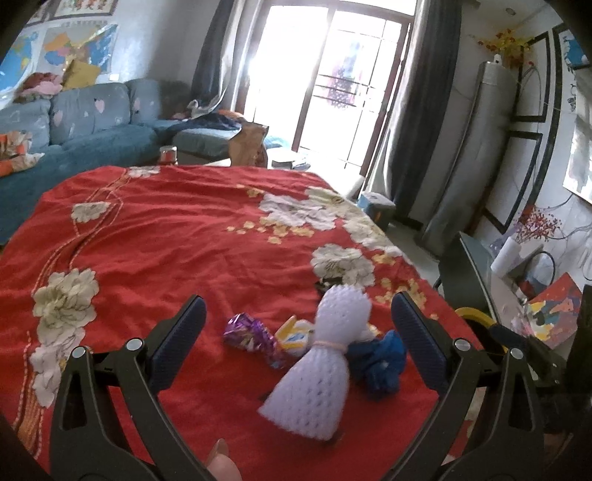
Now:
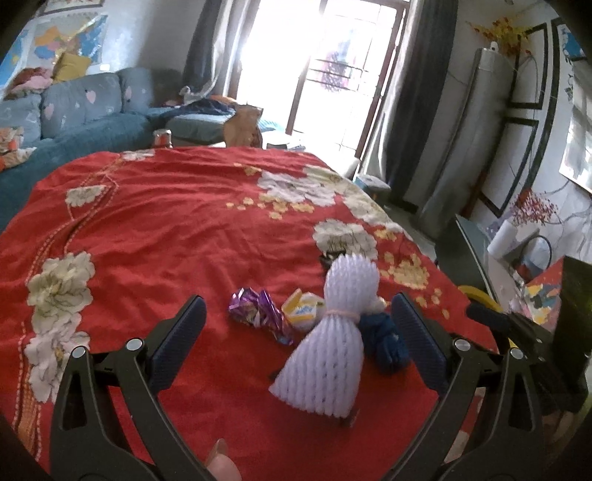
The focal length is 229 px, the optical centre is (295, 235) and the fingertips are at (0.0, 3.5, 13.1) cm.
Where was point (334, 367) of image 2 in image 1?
[318, 395]
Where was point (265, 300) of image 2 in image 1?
[258, 328]
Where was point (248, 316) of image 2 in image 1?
[242, 340]
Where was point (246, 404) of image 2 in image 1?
[237, 423]
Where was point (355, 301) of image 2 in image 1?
[344, 333]
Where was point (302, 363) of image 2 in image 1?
[289, 389]
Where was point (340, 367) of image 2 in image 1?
[325, 395]
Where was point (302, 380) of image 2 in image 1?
[288, 404]
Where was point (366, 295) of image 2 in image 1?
[355, 326]
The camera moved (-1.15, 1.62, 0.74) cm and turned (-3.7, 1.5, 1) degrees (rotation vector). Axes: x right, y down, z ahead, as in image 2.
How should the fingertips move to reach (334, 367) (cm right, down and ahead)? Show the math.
Same point in image 1: (318, 395)
Lens distortion: large, but it has little effect on this depth
Without the rotation = (318, 395) rotated by (3.7, -1.5, -1) degrees = (314, 373)
Shift in x = 314 - 334 = -20 px
Pixels from centre = 314 - 295 = 19 px
Depth = (focal length * move right - pixels from centre * move ahead) / shift = (229 * (-1.15) - 19 * 0.74) / (-20) = (-263.35 - 14.06) / (-20) = -277.41 / (-20) = 13.9 cm
Right of the camera ~ 2.7 cm
Down from the camera ~ 9.3 cm
Offset = (right, down, depth) - fingertips = (2.7, 9.3, 13.9) - (0.0, 3.5, 13.1) = (2.7, 5.8, 0.8) cm
Between the fingers? no
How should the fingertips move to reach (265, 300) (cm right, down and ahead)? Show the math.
Same point in image 1: (258, 328)
Lens distortion: too large to triangulate
Depth by eye ~ 20.2 cm
Right of the camera ~ -2.8 cm
Down from the camera ~ 6.0 cm
Offset = (right, down, depth) - fingertips = (-2.8, 6.0, 20.2) - (0.0, 3.5, 13.1) = (-2.8, 2.5, 7.1) cm
Between the fingers? no
